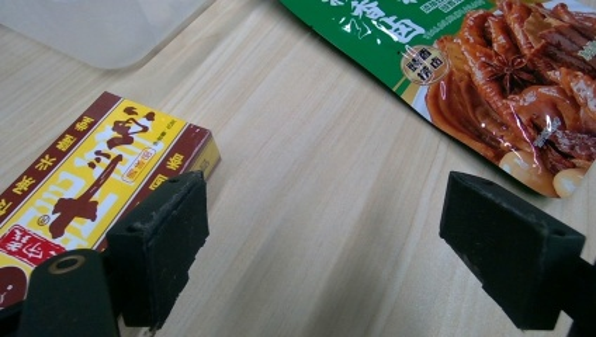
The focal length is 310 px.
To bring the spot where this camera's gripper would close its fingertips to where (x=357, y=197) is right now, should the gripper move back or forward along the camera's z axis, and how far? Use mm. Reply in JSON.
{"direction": "forward", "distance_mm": 31}

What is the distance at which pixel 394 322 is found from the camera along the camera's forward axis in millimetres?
119

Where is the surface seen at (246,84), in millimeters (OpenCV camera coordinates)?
(-30, -49, 178)

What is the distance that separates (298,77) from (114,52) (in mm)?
113

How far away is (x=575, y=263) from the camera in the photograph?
62 millimetres

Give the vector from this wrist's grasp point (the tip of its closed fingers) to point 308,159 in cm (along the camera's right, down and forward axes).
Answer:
(-0.4, -1.2, 4.1)

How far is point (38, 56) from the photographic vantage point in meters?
0.19

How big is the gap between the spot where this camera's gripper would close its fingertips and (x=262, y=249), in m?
0.04

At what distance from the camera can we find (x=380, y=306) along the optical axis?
0.400 ft

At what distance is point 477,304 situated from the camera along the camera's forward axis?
0.12 meters

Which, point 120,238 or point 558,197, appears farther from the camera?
point 558,197

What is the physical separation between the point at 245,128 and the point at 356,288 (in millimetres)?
96

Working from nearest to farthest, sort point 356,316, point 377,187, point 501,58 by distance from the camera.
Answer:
point 356,316, point 377,187, point 501,58

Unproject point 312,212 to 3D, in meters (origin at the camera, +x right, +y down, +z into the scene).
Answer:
(0.007, 0.020, 0.141)

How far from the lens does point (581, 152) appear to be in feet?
0.48

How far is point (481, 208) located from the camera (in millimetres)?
80

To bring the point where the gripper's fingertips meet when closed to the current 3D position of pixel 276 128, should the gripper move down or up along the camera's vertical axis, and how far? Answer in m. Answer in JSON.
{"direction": "up", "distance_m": 0.029}

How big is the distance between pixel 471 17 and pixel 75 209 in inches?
9.15

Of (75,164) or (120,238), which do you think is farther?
(75,164)

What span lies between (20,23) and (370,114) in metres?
0.23

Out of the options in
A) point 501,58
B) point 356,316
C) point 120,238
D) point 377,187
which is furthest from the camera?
point 501,58

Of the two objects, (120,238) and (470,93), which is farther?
(470,93)

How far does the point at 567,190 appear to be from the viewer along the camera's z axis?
0.14 m

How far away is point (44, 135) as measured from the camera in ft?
0.52

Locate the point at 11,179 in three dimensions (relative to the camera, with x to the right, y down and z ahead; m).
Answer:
(-0.138, 0.005, 0.147)

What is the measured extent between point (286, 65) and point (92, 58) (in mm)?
116

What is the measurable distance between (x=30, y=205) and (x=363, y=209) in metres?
0.14
